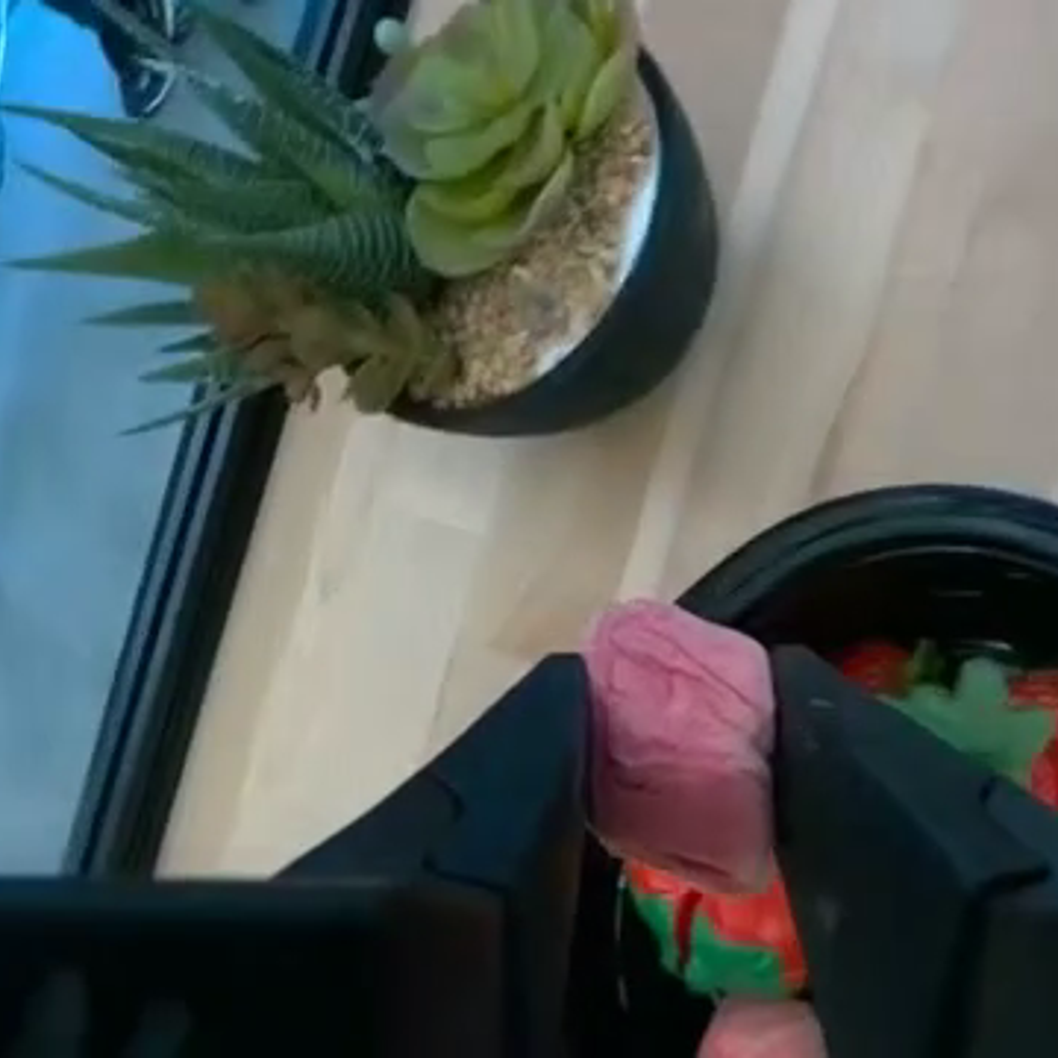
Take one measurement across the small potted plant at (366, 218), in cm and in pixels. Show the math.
Real size ≈ 12.8 cm
Edges: (134, 221), (713, 215)
Apparent size = √((713 - 134)² + (221 - 215)²) = 579 px
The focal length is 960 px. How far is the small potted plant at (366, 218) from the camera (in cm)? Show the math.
Depth = focal length · real size / apparent size = 960 · 12.8 / 579 = 21.2 cm
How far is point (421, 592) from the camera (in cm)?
28.6
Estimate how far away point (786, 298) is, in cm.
24.1
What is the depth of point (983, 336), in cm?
21.4
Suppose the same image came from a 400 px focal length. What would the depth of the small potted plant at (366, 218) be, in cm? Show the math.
Depth = focal length · real size / apparent size = 400 · 12.8 / 579 = 8.8 cm
